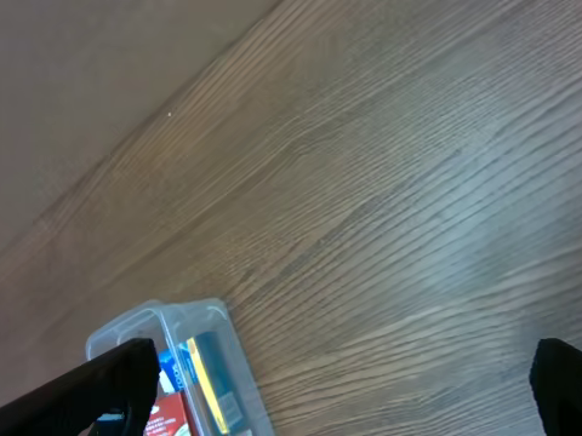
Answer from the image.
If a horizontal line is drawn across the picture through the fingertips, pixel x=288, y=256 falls above it.
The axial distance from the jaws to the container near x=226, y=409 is 23.1 cm.
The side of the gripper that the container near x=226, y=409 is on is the left.
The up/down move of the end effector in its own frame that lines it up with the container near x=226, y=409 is 30.2 cm down.
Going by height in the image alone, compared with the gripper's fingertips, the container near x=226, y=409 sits lower.
